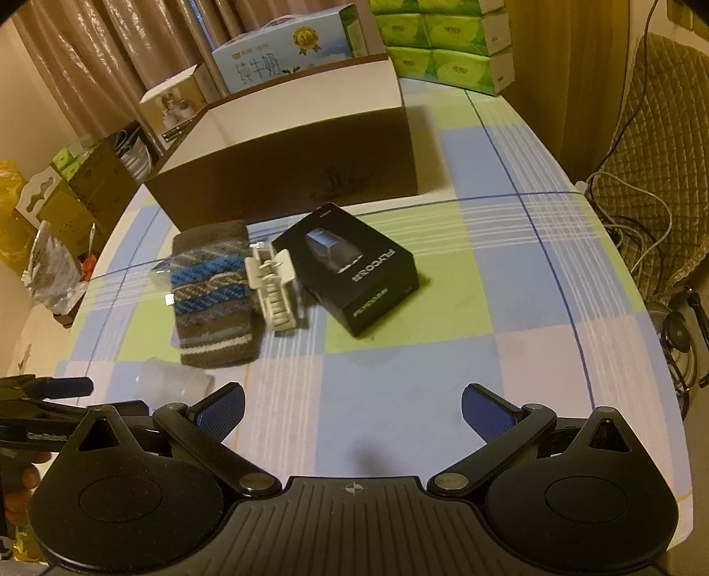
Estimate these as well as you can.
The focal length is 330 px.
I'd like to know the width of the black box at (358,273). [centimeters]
About 8.3 centimeters.
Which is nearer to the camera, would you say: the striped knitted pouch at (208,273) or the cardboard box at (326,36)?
Going with the striped knitted pouch.
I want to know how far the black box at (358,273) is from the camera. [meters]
Looks like 0.276 meters.
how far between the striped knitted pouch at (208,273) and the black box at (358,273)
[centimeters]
roughly 15.6 centimeters
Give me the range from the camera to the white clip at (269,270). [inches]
12.0 inches.
